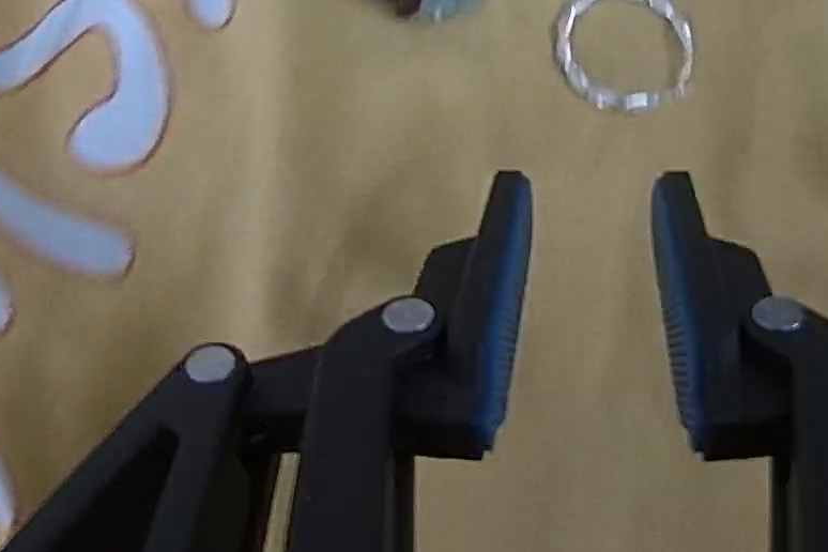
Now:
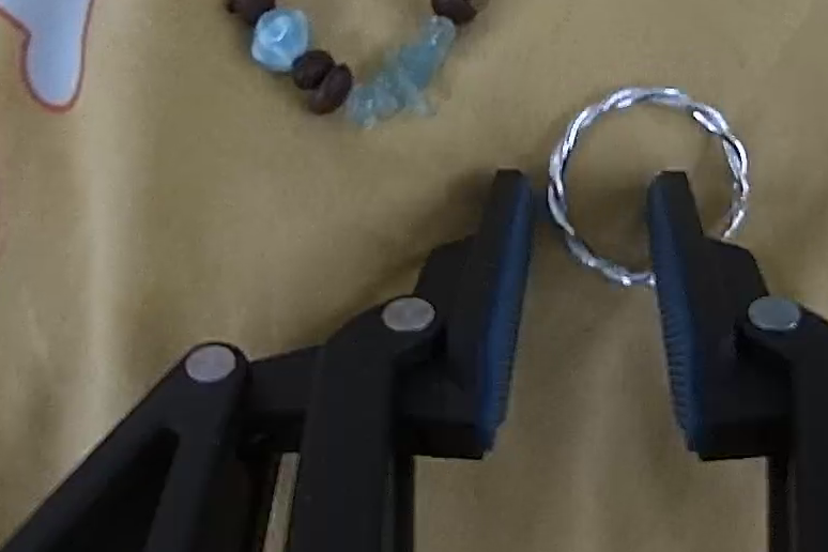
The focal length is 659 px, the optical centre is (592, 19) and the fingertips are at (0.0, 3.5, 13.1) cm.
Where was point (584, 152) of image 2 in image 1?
[582, 31]
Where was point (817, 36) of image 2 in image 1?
out of view
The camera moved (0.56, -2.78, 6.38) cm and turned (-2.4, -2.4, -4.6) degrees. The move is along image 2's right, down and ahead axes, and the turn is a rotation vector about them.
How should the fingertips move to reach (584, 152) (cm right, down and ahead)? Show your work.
Same point in image 1: (582, 31)
Lens distortion: small
Corrected for the turn = (582, 31) rotated by (2.4, 2.4, 4.6) degrees = (610, 4)
Disparity in y = 4 - 152 = -148 px
Pixels from centre = 4 - 19 = -15 px
Depth = (focal length × move down - pixels from centre × move ahead) / disparity = (659 × (-2.78) - (-15) × 6.38) / (-148) = (-1832.02 - (-95.7)) / (-148) = -1736.32 / (-148) = 11.7 cm
Right of the camera = (x - centre x) × depth / focal length = (584 - 592) × 11.7 / 659 = -0.1 cm
Down from the camera = (y - centre y) × depth / focal length = (152 - 19) × 11.7 / 659 = 2.4 cm
From the fingertips = (right, down, depth) - fingertips = (-0.1, 2.4, 11.7) - (0.0, 3.5, 13.1) = (-0.1, -1.1, -1.4) cm
Is that point where the fingertips would close? maybe
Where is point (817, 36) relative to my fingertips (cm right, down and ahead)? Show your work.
Same point in image 1: out of view, so can't triangulate
Depth by eye ≈ 13.7 cm
Right of the camera ≈ 4.9 cm
Down from the camera ≈ 0.4 cm
From the fingertips = (right, down, depth) - fingertips = (4.9, 0.4, 13.7) - (0.0, 3.5, 13.1) = (4.9, -3.1, 0.6) cm
Is that point where the fingertips would close? no
